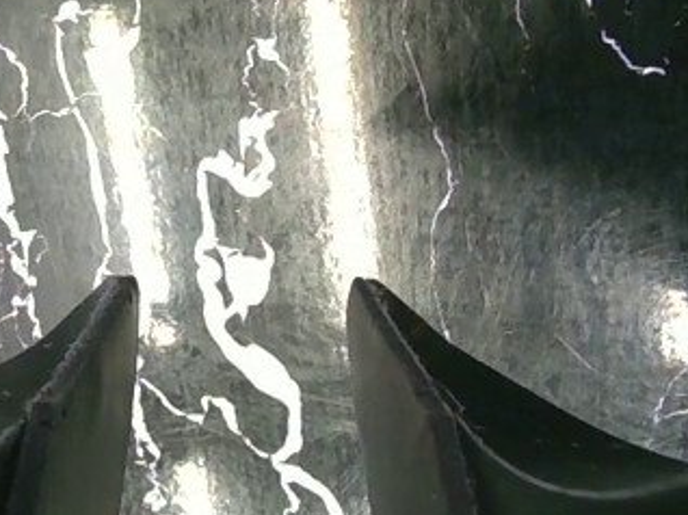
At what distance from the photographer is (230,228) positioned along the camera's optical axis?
0.21 meters

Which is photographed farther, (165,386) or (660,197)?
(165,386)

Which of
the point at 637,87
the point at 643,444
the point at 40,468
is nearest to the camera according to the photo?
the point at 40,468

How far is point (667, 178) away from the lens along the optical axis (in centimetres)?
17.2

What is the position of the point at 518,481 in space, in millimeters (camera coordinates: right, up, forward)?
(13, -17, 67)

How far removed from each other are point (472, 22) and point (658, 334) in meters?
0.07

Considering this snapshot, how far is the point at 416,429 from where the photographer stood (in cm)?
9.6

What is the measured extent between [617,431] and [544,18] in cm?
9.3

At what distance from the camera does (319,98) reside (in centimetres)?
19.1

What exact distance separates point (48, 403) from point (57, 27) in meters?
0.15

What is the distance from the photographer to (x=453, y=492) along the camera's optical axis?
0.08m

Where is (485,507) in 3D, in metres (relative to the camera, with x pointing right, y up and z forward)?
(0.011, -0.020, 0.070)

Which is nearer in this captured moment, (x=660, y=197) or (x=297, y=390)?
(x=660, y=197)

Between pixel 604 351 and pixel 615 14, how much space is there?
0.07 metres

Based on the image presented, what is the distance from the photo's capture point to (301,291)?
0.21 m

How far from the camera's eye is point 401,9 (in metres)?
0.18

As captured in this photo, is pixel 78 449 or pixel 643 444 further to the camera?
pixel 643 444

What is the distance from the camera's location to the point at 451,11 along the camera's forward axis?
0.567ft

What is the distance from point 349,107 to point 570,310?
6.5 centimetres

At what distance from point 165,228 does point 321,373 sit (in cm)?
5.6

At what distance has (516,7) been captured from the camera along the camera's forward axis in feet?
0.55

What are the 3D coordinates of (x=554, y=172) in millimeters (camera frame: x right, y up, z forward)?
(43, 18, 179)

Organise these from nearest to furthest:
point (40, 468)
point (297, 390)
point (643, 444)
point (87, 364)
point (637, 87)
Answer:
point (40, 468) < point (87, 364) < point (637, 87) < point (643, 444) < point (297, 390)
